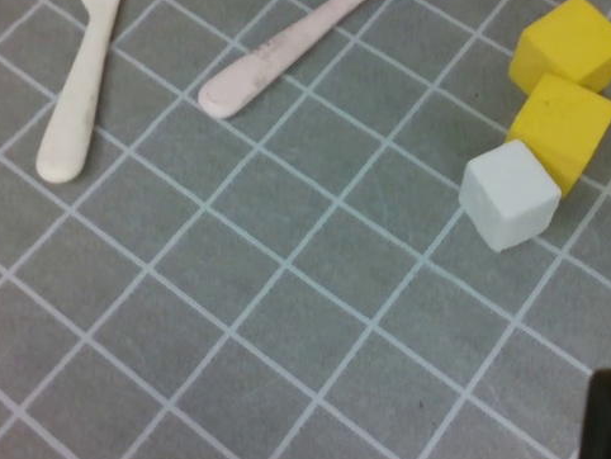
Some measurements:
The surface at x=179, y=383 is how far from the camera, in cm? Close to 33.7 cm.
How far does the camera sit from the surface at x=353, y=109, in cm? Approximately 38.2 cm.
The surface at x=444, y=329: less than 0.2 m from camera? No
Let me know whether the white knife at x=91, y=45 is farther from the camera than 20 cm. Yes
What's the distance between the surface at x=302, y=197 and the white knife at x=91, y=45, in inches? About 5.4 in.
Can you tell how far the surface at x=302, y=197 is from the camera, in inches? Looks like 14.4 in.
